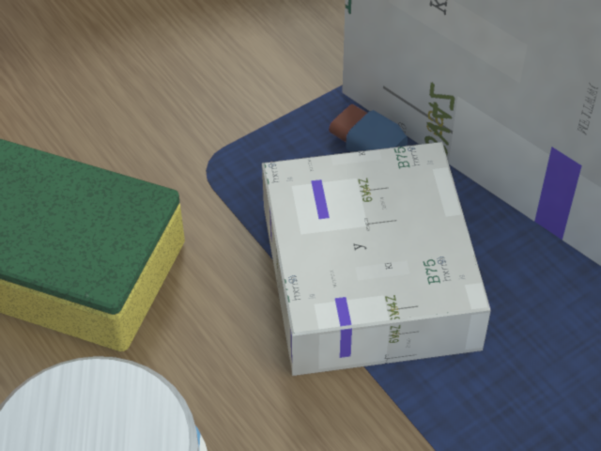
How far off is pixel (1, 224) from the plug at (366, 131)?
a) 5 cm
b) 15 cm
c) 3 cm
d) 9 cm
b
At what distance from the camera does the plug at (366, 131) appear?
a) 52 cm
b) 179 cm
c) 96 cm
a
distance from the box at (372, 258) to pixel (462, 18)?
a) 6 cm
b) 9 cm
b
